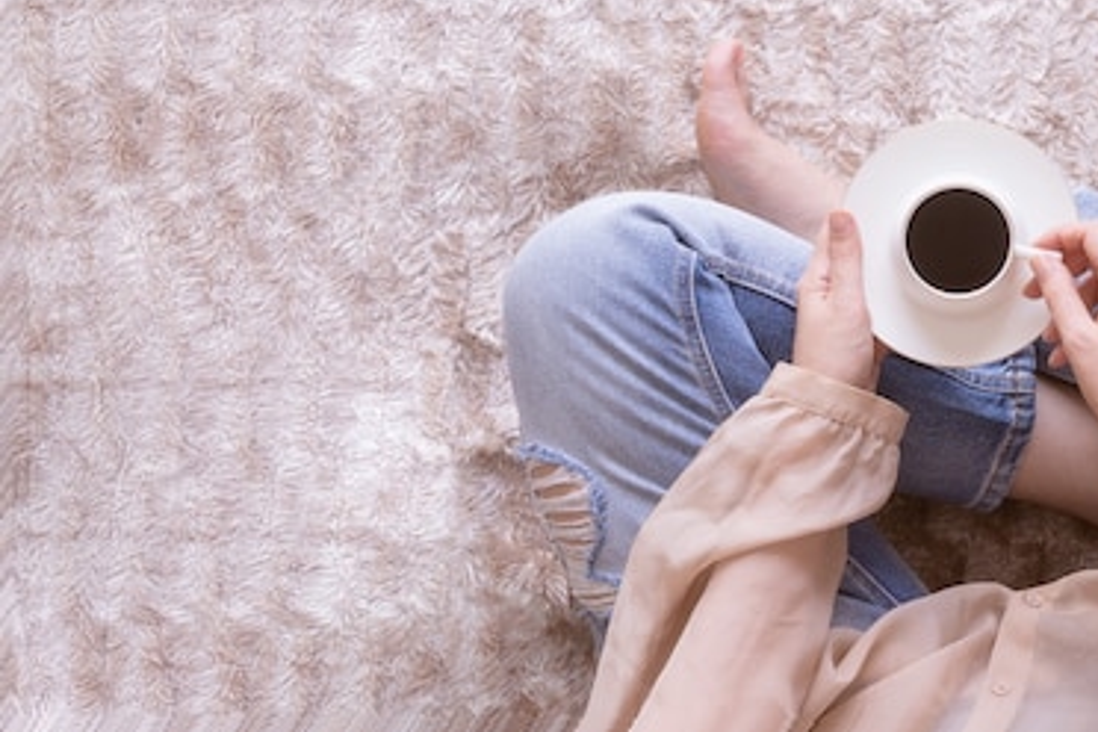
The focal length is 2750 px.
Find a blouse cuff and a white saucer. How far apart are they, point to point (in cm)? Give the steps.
Blouse cuff: pixel (836, 402), depth ≈ 174.0 cm
White saucer: pixel (892, 208), depth ≈ 173.5 cm
Offset in the image plane ≈ 12.9 cm
Depth offset = 174.0 − 173.5 = 0.5 cm
Total distance = √(offset in the image plane² + depth offset²) = √(12.9² + 0.5²) = 12.9 cm
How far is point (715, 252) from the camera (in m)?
1.902
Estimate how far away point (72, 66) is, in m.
2.102
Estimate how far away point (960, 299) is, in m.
1.707
